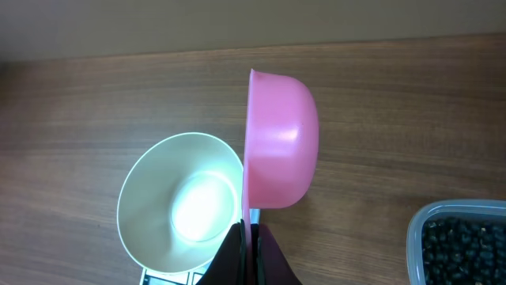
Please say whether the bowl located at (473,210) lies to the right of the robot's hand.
Yes
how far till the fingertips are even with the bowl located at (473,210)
Close to 13.0 cm.
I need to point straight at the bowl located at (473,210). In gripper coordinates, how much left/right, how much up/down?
The gripper should go 22.0 cm right and 9.4 cm down.
